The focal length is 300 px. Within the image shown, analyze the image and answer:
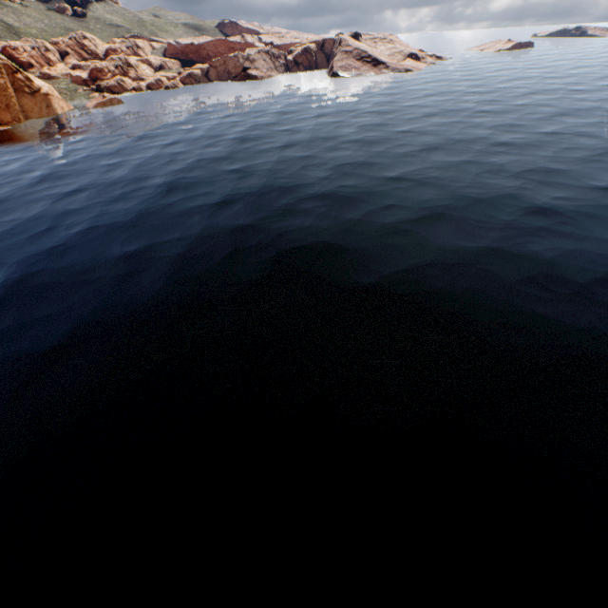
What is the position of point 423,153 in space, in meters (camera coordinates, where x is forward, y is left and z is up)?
(39.75, -15.59, 19.69)

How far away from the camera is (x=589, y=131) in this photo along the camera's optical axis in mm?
42500

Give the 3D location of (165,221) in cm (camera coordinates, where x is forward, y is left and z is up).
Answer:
(2923, 1329, 790)

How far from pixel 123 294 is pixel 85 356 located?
5475 mm

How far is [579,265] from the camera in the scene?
2066cm

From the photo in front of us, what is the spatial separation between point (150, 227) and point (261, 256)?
12.6m

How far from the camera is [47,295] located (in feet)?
70.8

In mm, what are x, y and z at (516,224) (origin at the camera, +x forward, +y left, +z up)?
(25125, -17548, 6556)

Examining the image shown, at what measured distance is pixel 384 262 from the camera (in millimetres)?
22234

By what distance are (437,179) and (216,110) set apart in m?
59.6

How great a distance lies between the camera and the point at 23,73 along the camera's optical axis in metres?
71.4

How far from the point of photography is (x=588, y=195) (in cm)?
2831

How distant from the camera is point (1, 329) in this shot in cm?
1928

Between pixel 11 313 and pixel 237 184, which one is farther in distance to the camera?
pixel 237 184

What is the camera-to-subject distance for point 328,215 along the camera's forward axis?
92.8ft

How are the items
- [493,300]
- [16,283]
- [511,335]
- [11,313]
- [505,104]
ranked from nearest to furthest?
[511,335] < [493,300] < [11,313] < [16,283] < [505,104]

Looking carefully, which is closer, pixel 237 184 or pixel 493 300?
pixel 493 300

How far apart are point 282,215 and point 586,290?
2322 centimetres

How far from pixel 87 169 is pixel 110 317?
116 ft

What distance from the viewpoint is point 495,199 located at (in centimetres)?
2862

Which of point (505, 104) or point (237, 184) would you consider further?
point (505, 104)

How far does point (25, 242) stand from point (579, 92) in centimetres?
9642

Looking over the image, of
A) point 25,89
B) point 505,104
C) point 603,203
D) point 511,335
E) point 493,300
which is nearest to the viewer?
point 511,335
